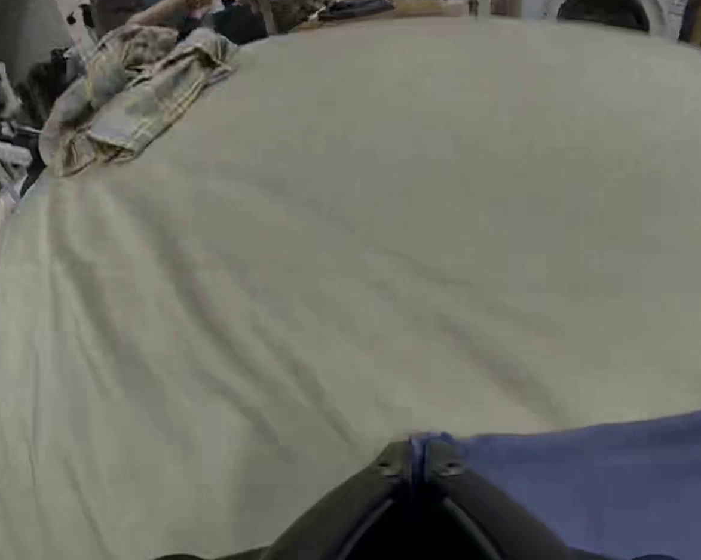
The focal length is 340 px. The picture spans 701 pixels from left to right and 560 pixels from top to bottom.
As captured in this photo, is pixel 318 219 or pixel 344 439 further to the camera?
pixel 318 219

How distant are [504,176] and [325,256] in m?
0.119

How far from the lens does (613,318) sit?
0.122m

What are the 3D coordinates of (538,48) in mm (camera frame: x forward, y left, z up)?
(335, -231, 314)

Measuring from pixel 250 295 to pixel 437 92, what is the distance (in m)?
0.240

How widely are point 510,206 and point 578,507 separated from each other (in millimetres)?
154

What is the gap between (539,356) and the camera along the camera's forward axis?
123 mm

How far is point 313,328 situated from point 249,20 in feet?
4.565

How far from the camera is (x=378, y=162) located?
219 mm

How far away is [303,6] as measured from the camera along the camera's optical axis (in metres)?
1.273

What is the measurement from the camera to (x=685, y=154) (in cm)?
17.3

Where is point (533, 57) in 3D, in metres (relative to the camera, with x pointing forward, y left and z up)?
(0.313, -0.206, 0.275)

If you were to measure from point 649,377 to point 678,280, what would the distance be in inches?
2.58

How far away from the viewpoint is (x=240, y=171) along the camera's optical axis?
0.250m

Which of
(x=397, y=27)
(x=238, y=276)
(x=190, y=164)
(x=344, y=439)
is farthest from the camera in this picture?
(x=397, y=27)

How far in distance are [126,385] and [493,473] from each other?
0.606ft

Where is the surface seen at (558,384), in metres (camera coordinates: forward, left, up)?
(0.114, -0.082, -0.042)

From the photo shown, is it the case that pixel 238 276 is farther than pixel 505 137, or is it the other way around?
pixel 505 137

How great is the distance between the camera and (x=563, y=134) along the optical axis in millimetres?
207

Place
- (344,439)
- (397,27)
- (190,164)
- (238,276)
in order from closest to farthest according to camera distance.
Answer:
(344,439)
(238,276)
(190,164)
(397,27)

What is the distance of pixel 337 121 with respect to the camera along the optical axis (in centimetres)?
26.6

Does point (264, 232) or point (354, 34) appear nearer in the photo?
point (264, 232)

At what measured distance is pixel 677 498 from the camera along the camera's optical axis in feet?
0.224
